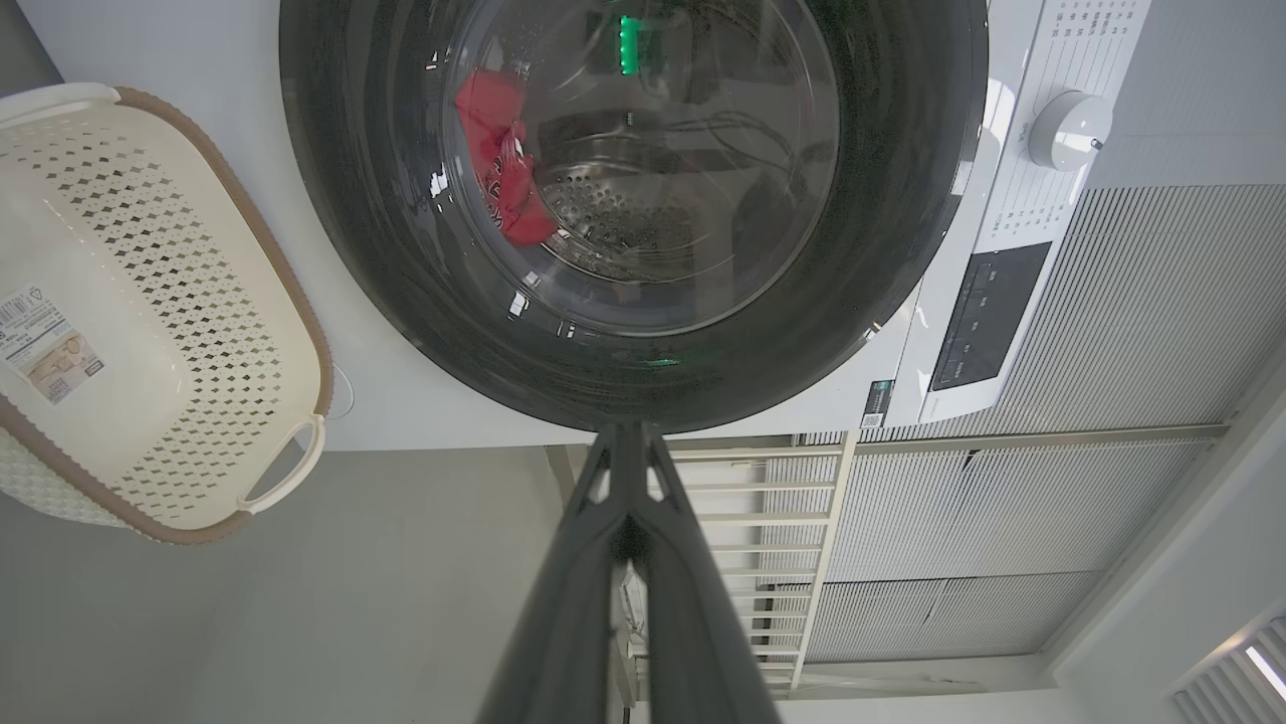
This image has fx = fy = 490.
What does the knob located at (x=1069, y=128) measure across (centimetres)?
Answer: 5.4 cm
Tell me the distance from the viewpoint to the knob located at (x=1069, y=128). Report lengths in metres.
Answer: 0.357 m
